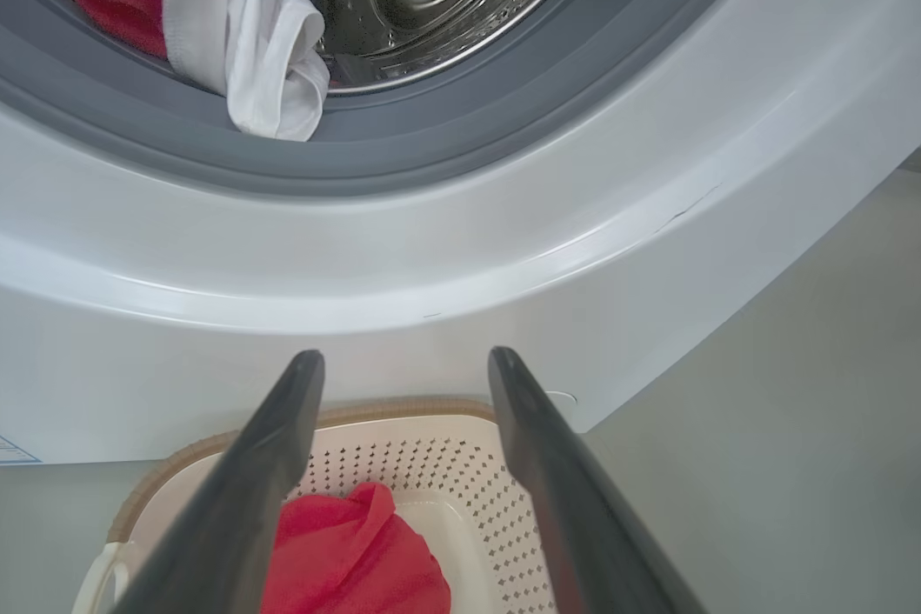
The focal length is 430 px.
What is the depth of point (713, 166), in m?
0.187
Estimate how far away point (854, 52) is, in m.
0.150
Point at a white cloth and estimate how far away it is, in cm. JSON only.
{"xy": [241, 32], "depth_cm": 18.4}
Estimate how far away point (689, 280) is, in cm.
23.5
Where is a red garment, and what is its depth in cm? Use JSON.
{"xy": [353, 563], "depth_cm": 28.5}
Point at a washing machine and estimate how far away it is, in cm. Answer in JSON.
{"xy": [577, 164], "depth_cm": 18.9}
